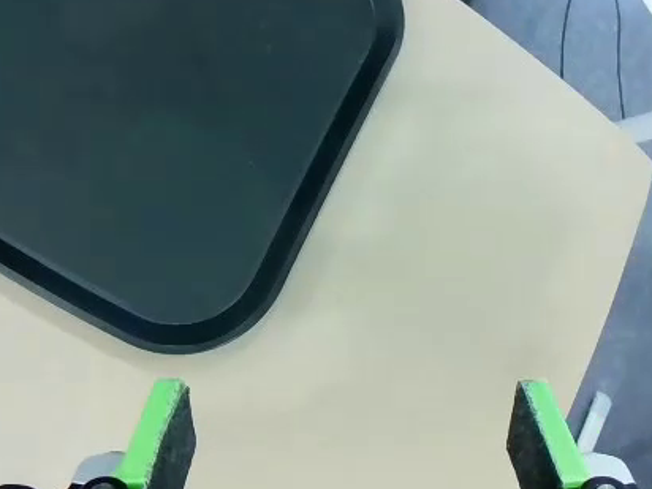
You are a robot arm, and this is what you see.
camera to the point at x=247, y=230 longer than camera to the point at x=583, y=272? no
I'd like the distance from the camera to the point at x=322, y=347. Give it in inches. about 12.7 inches
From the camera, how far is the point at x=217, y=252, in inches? about 11.9 inches
